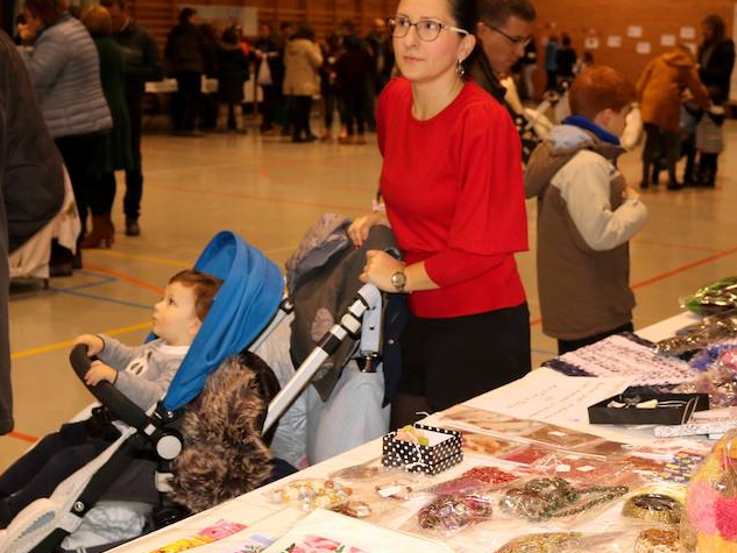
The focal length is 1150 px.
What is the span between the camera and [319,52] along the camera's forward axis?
16.7m

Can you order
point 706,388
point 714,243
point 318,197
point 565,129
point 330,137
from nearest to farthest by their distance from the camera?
point 706,388, point 565,129, point 714,243, point 318,197, point 330,137

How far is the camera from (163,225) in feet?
30.5

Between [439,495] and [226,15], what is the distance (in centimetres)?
1953

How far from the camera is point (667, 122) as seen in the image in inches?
447

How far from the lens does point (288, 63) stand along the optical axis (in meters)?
16.4

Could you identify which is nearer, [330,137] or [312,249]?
[312,249]

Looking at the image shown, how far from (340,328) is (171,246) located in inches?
231

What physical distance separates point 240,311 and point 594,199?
4.58ft

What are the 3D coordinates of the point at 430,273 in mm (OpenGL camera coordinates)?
(144, 8, -2680)

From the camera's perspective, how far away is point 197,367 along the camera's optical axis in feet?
9.20

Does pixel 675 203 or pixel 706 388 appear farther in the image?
pixel 675 203

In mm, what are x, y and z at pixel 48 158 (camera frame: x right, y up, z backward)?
(-669, 246, -2438)

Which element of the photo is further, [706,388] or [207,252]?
[207,252]

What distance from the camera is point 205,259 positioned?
327cm

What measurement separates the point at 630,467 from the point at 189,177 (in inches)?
403

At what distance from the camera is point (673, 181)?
11919 mm

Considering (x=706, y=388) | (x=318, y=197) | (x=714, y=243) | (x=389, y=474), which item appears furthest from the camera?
(x=318, y=197)

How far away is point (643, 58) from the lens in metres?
24.8

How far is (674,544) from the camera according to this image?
1.76 m

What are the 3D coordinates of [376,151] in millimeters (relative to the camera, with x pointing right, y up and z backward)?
(108, 1635, -15139)

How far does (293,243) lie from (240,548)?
266 inches

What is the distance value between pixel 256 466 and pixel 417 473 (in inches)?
25.5
